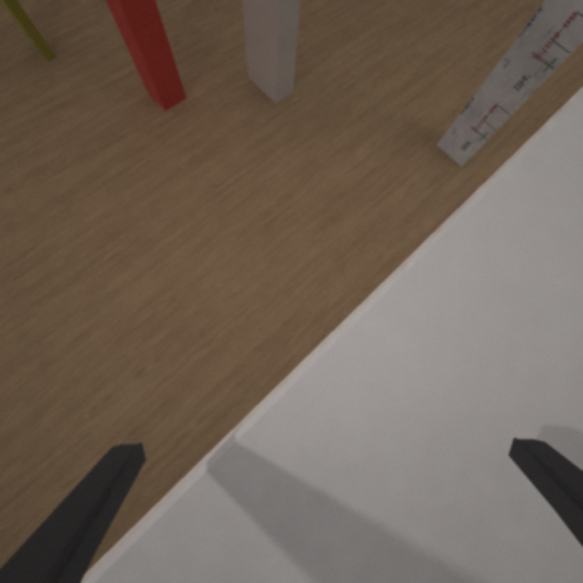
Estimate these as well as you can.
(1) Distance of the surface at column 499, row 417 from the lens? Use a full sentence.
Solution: Relative to the camera, the surface at column 499, row 417 sits at a depth of 0.105 m.
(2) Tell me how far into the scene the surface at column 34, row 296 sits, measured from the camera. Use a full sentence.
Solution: Seen from the camera, the surface at column 34, row 296 lies at a depth of 0.966 m.
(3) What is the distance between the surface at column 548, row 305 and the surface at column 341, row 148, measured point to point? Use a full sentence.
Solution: The surface at column 341, row 148 lies at a distance from the surface at column 548, row 305 of about 1.250 m.
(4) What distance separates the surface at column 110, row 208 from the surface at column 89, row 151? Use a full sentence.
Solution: The actual distance between the surface at column 110, row 208 and the surface at column 89, row 151 is close to 0.274 m.
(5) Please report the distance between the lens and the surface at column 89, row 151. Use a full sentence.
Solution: The surface at column 89, row 151 lies at roughly 1.118 m from the camera.
